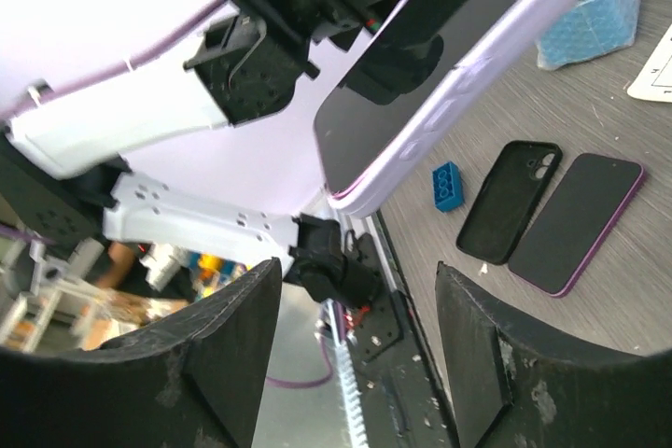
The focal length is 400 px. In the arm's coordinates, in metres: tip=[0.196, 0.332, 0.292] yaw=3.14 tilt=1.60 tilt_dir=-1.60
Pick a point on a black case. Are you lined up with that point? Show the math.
Black case: pixel (511, 190)
Where the gripper would land, going straight down: (616, 427)
Error right in the image ≈ -0.010 m
Error up in the image ≈ 0.253 m
Image right, in the arm's axes = (cos(yaw), sin(yaw)) = (cos(3.14), sin(3.14)) = (-1.000, 0.002)
Image up, in the arm's axes = (-sin(yaw), cos(yaw)) = (-0.002, -1.000)
Move = error right * image right + error up * image up = -0.010 * (-1.000, 0.002) + 0.253 * (-0.002, -1.000) = (0.009, -0.253) m
Goal = tip + move = (0.196, 0.332) + (0.009, -0.253) = (0.205, 0.079) m
Distance to move = sqrt(0.009^2 + (-0.253)^2) = 0.253 m
Lined up (within 0.02 m)? 0.253 >= 0.02, so no
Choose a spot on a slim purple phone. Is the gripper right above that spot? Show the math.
Slim purple phone: pixel (558, 246)
Where the gripper would land, going straight down: (616, 427)
Error right in the image ≈ 0.013 m (measured parallel to the ground, though from here the point appears left of the landing spot)
Error up in the image ≈ 0.158 m
Image right, in the arm's axes = (cos(yaw), sin(yaw)) = (cos(3.14), sin(3.14)) = (-1.000, 0.002)
Image up, in the arm's axes = (-sin(yaw), cos(yaw)) = (-0.002, -1.000)
Move = error right * image right + error up * image up = 0.013 * (-1.000, 0.002) + 0.158 * (-0.002, -1.000) = (-0.013, -0.158) m
Goal = tip + move = (0.196, 0.332) + (-0.013, -0.158) = (0.183, 0.174) m
Distance to move = sqrt((-0.013)^2 + (-0.158)^2) = 0.159 m
Lined up (within 0.02 m)? 0.159 >= 0.02, so no
